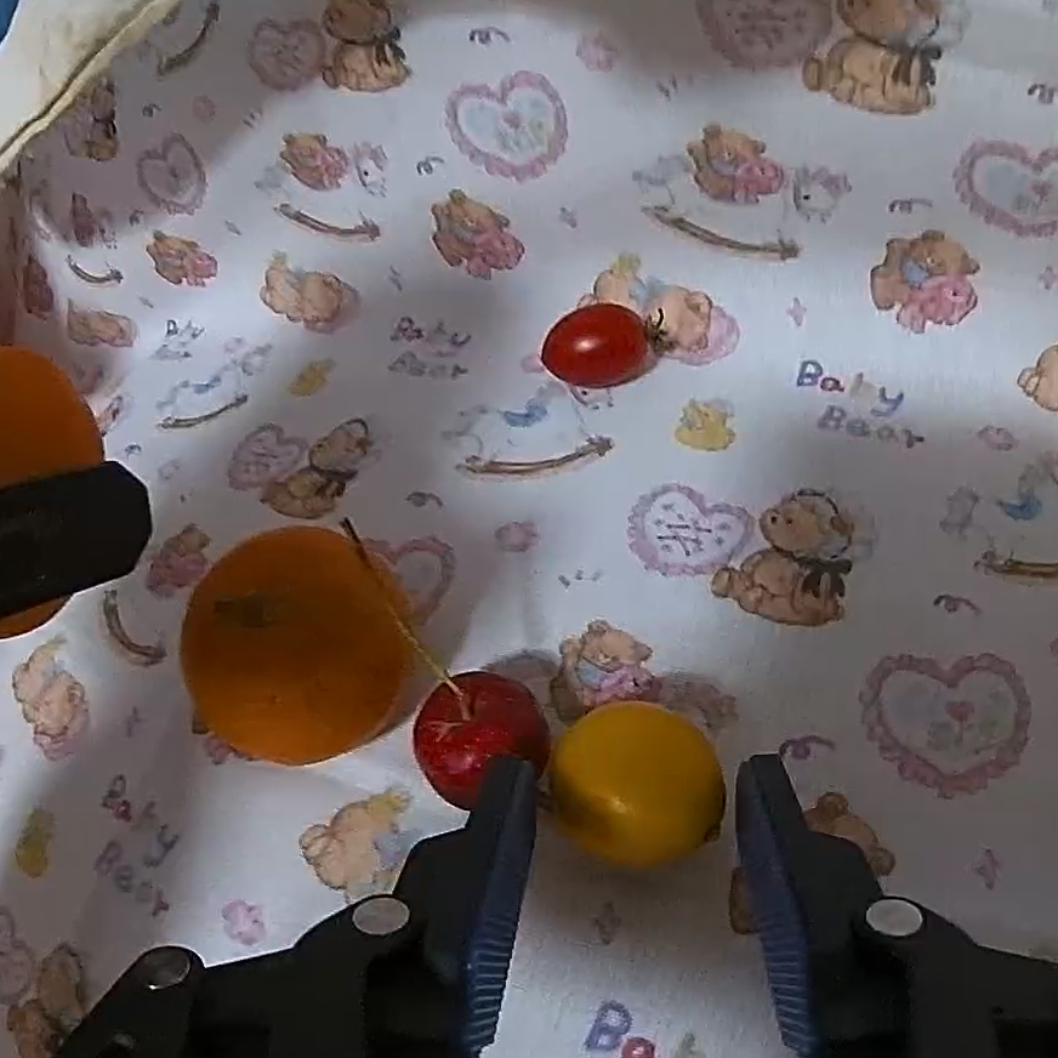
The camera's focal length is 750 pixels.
[request] What would you say the width of the small glossy yellow fruit at [636, 780] is in cm? A rough figure will do. Tell me briefly.
[reply] 3 centimeters wide.
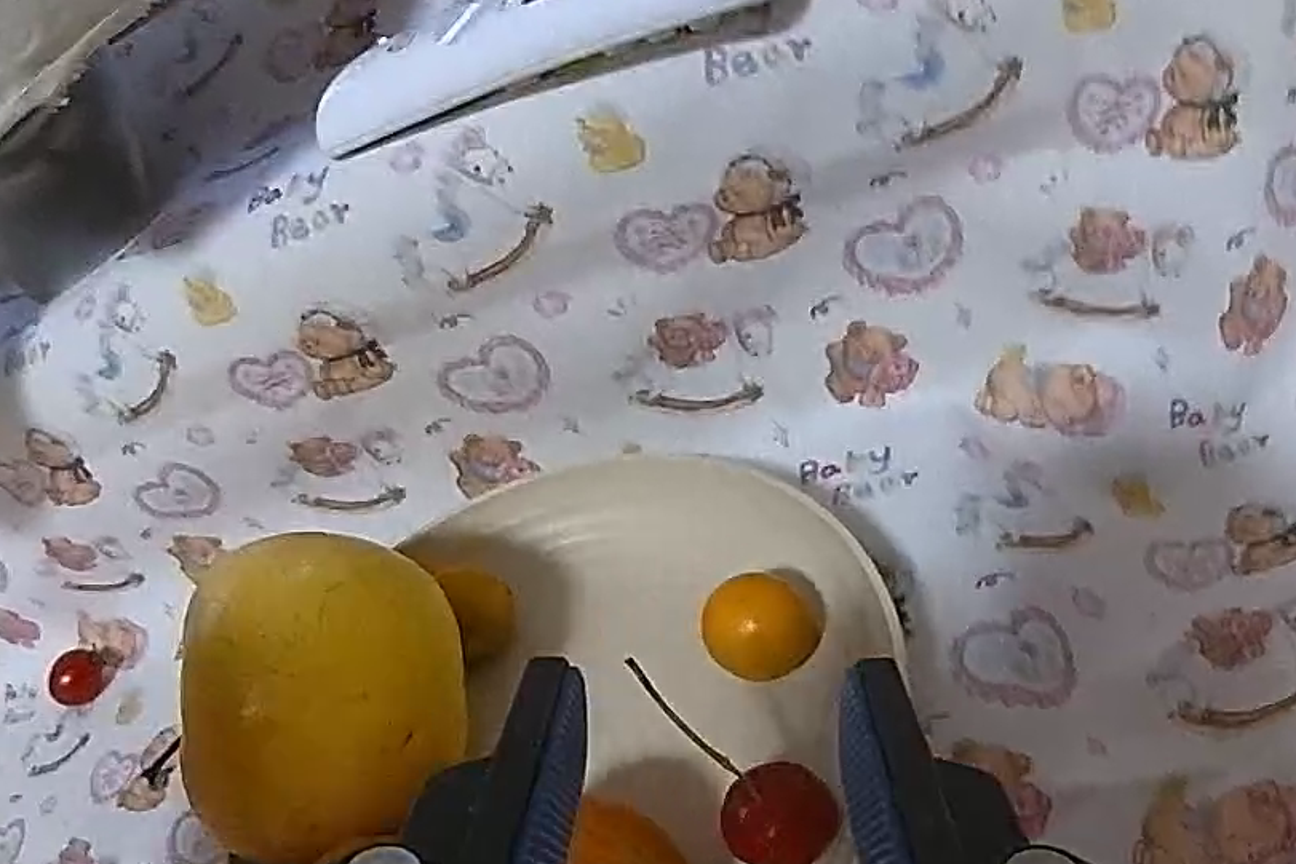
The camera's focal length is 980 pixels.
[request] What would you say the width of the small yellow fruit at [761, 626] is in cm? A rough figure will do. Tell me briefly.
[reply] 3 centimeters wide.
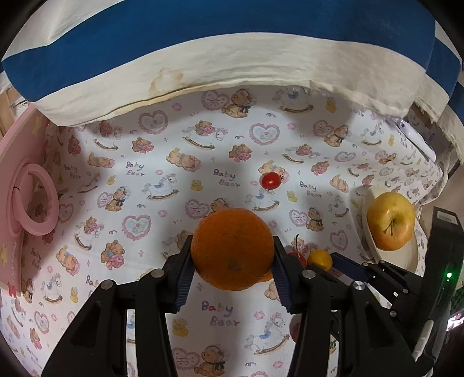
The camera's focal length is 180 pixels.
[request] What would you say the width of the dimpled orange at [232, 244] is in cm? A rough figure will do. Tell me briefly.
[reply] 5 centimeters wide.
